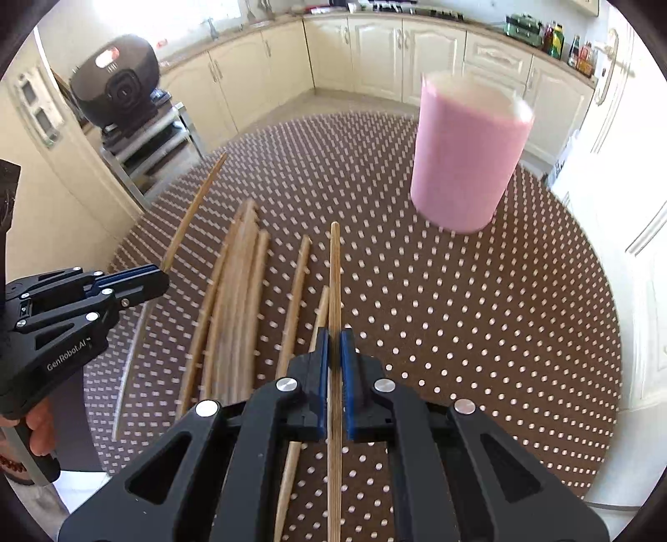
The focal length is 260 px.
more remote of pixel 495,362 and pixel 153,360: pixel 153,360
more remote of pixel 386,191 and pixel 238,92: pixel 238,92
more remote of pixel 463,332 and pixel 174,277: pixel 174,277
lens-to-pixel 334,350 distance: 11.8 cm
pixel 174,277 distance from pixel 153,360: 7.5 cm
